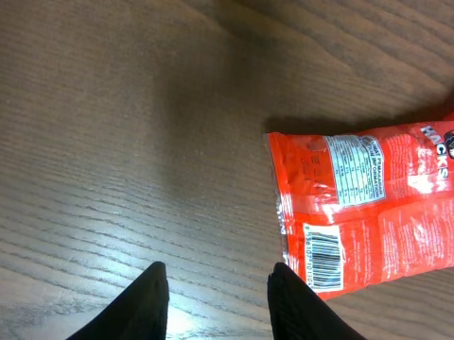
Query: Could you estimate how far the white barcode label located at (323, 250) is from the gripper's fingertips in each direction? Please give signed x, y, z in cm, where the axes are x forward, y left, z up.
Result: [8.7, -6.5, -1.4]
